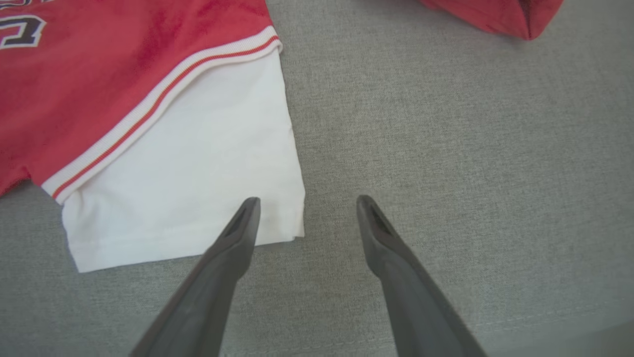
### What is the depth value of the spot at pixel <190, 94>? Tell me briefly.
Roughly 0.149m from the viewpoint.

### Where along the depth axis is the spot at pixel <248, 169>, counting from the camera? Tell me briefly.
The spot at pixel <248, 169> sits about 0.141m away.

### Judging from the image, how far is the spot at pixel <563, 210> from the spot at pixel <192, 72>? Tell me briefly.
My estimate is 0.242m.

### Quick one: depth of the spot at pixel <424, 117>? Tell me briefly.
I'd say 0.152m.

